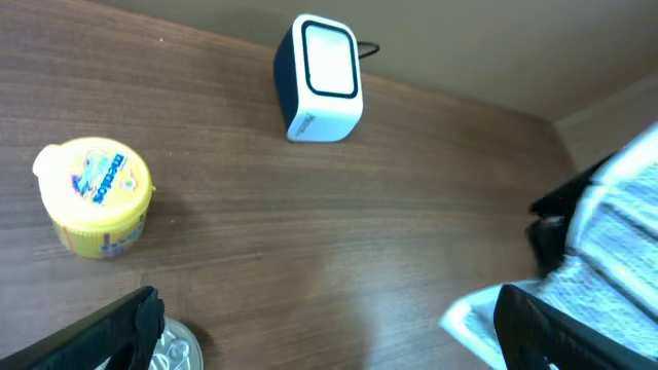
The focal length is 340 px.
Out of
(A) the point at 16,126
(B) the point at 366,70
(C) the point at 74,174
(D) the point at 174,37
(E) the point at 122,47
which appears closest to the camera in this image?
(C) the point at 74,174

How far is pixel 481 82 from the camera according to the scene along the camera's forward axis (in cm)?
63.9

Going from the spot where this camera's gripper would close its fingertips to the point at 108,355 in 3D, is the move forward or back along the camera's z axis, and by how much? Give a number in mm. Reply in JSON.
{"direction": "back", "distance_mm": 22}

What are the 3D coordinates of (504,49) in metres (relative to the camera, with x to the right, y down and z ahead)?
(0.299, -0.233, 0.566)

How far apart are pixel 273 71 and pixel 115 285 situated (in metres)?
0.29

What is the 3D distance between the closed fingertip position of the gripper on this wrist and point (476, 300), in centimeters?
10.6

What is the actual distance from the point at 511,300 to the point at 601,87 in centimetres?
91.5

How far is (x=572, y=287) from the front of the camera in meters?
0.13

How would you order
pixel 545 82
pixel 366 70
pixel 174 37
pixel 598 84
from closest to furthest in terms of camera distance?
pixel 174 37
pixel 366 70
pixel 545 82
pixel 598 84

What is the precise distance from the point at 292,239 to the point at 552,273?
24.7 centimetres

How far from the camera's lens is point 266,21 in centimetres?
42.4

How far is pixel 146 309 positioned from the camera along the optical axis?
0.09 meters

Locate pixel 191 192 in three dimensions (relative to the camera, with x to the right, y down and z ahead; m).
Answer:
(-0.129, 0.007, 0.311)

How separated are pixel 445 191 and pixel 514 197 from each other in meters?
0.19

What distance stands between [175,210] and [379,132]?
30.2 cm

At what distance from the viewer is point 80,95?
296 millimetres

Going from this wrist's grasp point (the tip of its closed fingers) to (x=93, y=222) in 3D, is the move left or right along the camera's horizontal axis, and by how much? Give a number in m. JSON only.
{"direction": "left", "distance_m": 0.132}

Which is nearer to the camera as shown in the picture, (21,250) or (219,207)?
(21,250)

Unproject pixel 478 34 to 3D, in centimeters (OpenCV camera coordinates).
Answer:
(23.4, -23.8, 52.1)

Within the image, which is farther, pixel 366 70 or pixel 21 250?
pixel 366 70

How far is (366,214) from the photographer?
410 mm

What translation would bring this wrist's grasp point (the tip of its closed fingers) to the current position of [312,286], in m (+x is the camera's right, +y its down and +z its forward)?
(-0.017, 0.068, 0.241)

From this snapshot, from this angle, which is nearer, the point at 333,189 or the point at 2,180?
the point at 2,180

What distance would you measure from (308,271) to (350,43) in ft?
0.87

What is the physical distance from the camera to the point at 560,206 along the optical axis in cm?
20.0

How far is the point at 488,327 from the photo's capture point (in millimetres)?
163

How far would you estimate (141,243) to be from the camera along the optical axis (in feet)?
0.90
